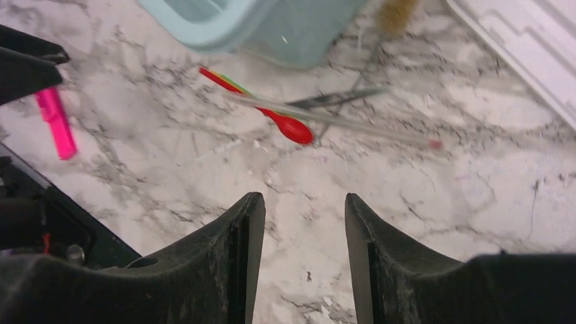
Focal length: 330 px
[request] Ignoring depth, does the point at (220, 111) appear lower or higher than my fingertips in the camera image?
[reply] Higher
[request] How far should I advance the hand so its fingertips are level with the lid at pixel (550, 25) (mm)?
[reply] 129 mm
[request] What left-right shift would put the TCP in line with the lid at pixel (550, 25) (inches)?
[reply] 7 in to the right
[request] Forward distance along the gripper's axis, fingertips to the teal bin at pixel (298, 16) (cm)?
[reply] 12 cm
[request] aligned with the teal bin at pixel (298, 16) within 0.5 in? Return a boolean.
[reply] False
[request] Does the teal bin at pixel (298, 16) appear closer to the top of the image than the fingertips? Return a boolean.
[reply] True
